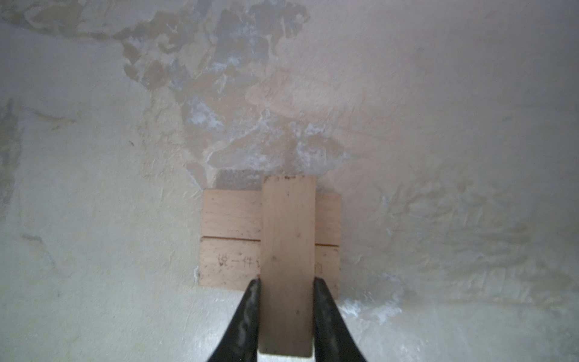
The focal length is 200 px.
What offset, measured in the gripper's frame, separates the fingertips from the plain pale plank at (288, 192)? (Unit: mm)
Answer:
Should be 2 mm right, 40 mm up and 19 mm forward.
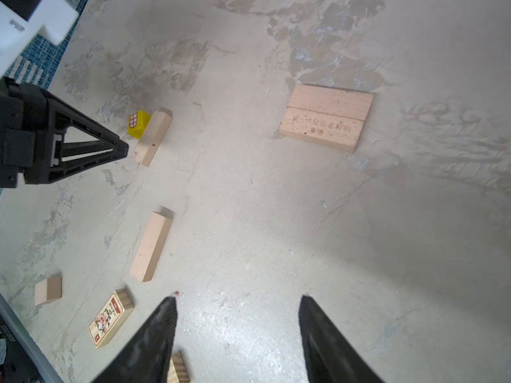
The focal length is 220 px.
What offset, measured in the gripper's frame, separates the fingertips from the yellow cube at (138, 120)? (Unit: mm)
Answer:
Should be 140 mm left, 29 mm up and 259 mm forward.
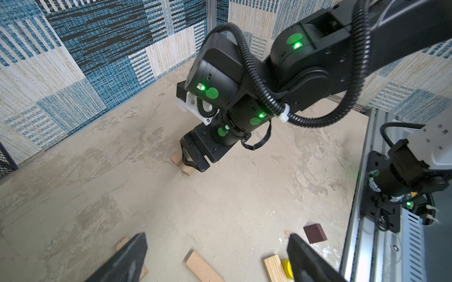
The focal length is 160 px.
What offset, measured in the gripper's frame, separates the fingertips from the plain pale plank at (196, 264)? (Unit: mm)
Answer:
Should be 35 mm left, 242 mm down and 100 mm forward.
